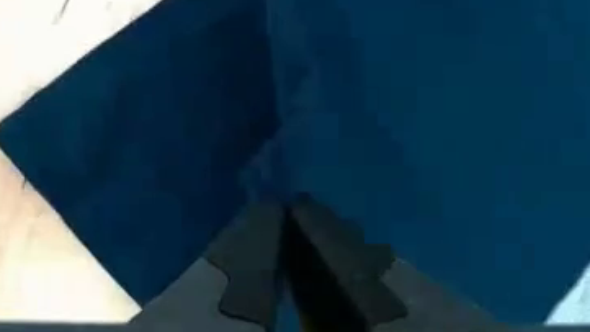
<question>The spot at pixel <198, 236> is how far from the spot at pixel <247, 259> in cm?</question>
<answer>12.3</answer>
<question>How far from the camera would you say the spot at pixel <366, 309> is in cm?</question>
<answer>6.5</answer>
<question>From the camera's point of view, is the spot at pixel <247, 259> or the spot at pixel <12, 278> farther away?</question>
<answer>spot at pixel <12, 278></answer>
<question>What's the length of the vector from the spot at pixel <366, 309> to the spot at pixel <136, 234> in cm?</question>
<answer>14.0</answer>
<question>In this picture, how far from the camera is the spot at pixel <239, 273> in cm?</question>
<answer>7.0</answer>
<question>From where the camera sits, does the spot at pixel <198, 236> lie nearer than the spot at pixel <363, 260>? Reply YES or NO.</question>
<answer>NO.</answer>
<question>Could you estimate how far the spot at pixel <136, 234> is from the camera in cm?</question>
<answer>18.8</answer>
